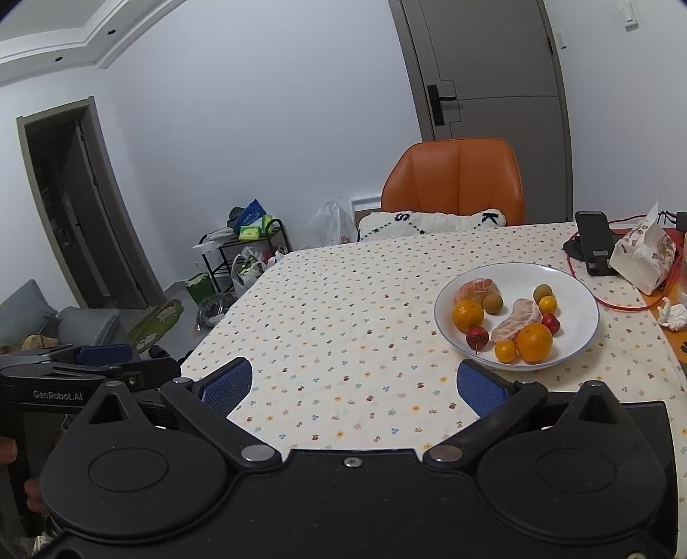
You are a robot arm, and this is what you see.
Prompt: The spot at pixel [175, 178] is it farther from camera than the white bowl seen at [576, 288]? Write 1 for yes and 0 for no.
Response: 1

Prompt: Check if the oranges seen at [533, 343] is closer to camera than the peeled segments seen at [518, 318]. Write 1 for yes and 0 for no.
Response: 1

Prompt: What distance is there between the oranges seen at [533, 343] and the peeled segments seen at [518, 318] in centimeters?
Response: approx 6 cm

